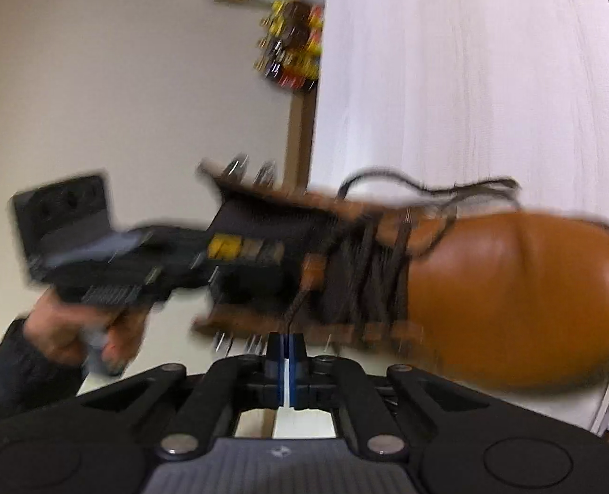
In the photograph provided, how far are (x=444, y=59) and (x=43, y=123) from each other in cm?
189.0

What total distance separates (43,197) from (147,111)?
68.04 inches

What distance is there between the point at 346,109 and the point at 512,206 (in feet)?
0.810

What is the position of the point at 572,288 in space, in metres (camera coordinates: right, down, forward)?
(0.119, 0.016, 0.121)

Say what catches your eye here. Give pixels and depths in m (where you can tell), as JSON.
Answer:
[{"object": "pale wood-grain table", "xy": [469, 83], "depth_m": 0.236}, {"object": "dark brown lace", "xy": [291, 309]}, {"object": "tan leather boot", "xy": [516, 290], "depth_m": 0.143}]

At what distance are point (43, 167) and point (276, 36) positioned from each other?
1408 mm

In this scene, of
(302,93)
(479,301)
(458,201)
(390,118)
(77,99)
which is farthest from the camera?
(302,93)

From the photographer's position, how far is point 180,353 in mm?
1738

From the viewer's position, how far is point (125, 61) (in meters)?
1.528

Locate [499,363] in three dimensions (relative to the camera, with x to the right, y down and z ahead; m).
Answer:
(0.099, 0.057, 0.150)

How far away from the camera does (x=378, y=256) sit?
18.2 cm

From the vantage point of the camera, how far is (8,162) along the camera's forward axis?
4.202 feet

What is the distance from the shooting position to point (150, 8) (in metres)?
1.541

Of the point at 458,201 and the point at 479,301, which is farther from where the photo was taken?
the point at 458,201

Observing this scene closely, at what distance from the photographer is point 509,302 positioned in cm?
14.5

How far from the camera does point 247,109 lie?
1.873 m

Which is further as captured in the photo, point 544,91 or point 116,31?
point 116,31

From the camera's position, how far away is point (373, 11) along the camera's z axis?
0.347m
